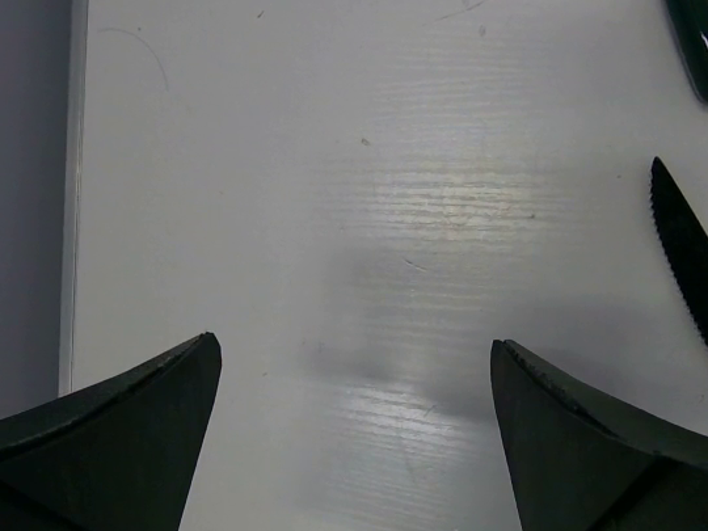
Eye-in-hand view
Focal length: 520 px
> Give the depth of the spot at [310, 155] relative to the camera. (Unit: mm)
I'd say 232 mm.
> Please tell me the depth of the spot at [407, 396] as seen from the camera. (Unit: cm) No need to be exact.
22 cm from the camera.
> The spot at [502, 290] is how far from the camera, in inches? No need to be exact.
I'd say 8 in.
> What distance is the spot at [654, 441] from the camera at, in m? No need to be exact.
It's about 0.07 m away.
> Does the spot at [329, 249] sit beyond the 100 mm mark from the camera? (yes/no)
Yes
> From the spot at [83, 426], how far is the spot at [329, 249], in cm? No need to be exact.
Looks like 15 cm.
